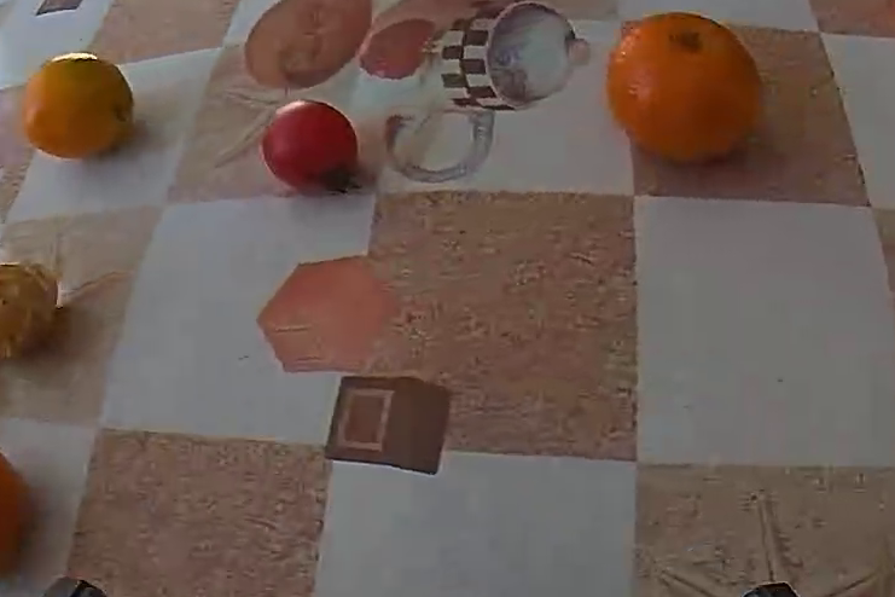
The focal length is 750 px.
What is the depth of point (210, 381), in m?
0.172
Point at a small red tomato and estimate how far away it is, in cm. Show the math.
Pixel: (306, 143)
Edges: (261, 146), (358, 146)
Size in the image = 358 - 261 = 97 px
Real size ≈ 2.4 cm
Depth = focal length * real size / size in the image = 750 * 2.4 / 97 = 18.6 cm
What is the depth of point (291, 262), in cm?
18.1
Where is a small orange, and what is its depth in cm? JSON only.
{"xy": [683, 82], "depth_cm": 14.9}
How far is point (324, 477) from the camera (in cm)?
15.7
